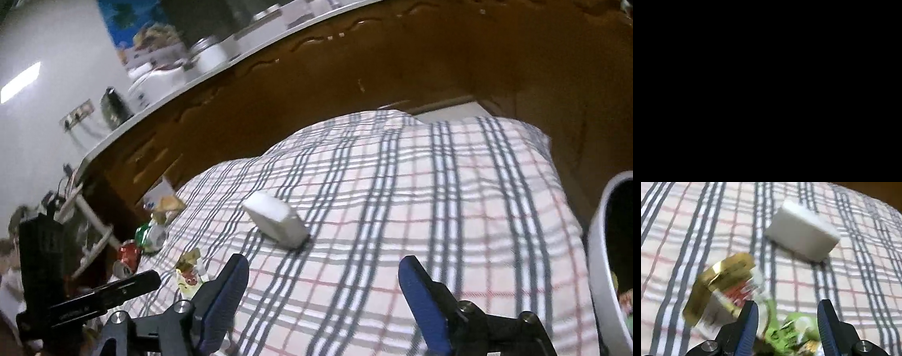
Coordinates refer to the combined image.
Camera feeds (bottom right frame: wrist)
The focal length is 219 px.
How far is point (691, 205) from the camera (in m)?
0.265
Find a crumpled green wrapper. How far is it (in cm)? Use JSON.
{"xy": [786, 350], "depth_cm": 16.3}
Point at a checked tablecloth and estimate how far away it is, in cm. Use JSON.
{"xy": [655, 231], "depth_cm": 21.9}
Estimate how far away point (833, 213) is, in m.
0.373
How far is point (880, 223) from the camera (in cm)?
40.5
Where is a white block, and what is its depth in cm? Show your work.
Pixel: (803, 230)
Endpoints: (773, 214), (830, 251)
Apparent size = √((830 - 773)² + (251 - 214)²) = 68 px
Real size ≈ 8.1 cm
Depth = focal length × real size / apparent size = 219 × 8.1 / 68 = 26.1 cm
